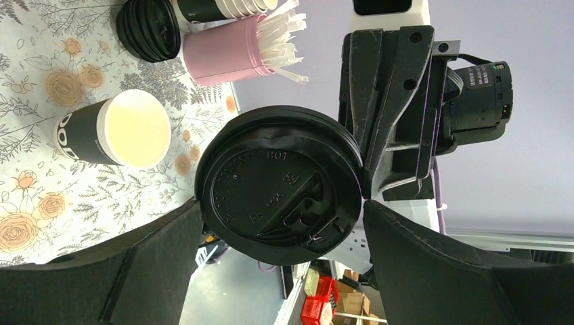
**Question:** In the image, going from the smooth pink cup to the black lid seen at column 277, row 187, is the direction up or down?
**Answer:** Down

**Question:** If the black lid were pushed to the smooth pink cup, would it move closer to the viewer or farther from the viewer?
**Answer:** Farther

**Question:** Is the black lid wider than what fits between fingers that open to 10 cm? Yes or no?
**Answer:** No

